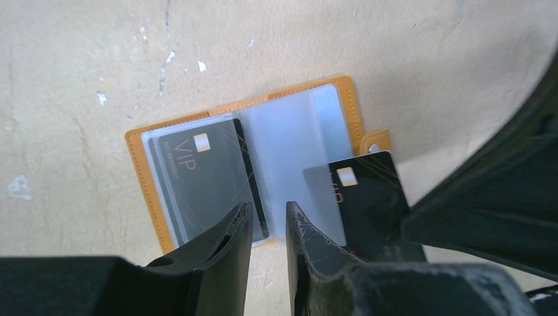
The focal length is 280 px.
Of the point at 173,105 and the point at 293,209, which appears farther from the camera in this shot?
the point at 173,105

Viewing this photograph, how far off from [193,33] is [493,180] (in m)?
0.189

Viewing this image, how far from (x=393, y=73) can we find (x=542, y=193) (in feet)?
0.403

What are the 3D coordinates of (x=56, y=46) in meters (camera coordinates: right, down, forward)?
(-0.150, -0.075, 0.185)

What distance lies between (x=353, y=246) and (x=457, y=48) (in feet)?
0.527

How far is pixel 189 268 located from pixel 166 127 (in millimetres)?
138

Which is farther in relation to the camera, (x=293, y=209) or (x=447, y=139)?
(x=447, y=139)

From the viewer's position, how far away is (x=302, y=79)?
19.8 cm

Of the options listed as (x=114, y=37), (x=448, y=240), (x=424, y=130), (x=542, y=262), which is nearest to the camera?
(x=542, y=262)

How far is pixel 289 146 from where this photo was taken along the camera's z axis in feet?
0.621

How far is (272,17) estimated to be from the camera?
0.629 feet

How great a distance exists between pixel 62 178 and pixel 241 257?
0.165 m

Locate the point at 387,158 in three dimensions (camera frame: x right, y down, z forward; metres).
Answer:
(0.052, -0.001, 0.141)

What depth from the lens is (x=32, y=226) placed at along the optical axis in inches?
7.76

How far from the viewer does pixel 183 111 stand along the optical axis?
0.640 ft

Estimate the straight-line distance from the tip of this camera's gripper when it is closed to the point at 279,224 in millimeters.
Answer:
50

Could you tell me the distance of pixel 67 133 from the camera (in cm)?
19.1

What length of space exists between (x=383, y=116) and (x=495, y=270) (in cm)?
18.4

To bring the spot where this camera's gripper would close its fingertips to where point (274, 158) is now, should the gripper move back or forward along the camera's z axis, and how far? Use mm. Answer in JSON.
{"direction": "forward", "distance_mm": 41}

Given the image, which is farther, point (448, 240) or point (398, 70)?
point (398, 70)

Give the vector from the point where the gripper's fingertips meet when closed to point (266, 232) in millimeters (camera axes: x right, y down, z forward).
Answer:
(-3, 24, 45)

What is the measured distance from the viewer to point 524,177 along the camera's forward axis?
0.351 feet

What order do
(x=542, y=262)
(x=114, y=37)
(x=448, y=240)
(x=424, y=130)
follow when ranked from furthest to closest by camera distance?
(x=424, y=130) > (x=114, y=37) > (x=448, y=240) > (x=542, y=262)

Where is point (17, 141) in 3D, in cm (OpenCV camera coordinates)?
(-18.0, -1.3, 19.0)

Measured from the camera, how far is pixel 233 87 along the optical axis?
19.5 cm

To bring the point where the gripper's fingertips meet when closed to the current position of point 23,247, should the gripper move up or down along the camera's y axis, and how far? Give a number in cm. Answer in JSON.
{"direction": "down", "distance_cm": 3.7}

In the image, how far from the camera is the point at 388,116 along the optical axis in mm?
205
